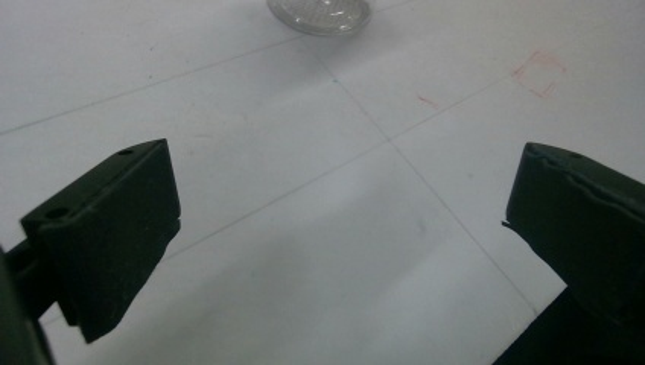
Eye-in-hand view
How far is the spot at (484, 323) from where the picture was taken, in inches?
The camera is 5.5 in from the spot at (484, 323).
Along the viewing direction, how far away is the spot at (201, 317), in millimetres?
125 mm or so.
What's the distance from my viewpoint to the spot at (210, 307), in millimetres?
I'd say 127 mm.
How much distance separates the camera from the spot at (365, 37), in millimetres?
Maybe 220 mm.
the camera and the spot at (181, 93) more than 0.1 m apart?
yes
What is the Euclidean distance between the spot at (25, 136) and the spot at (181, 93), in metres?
roughly 0.071 m
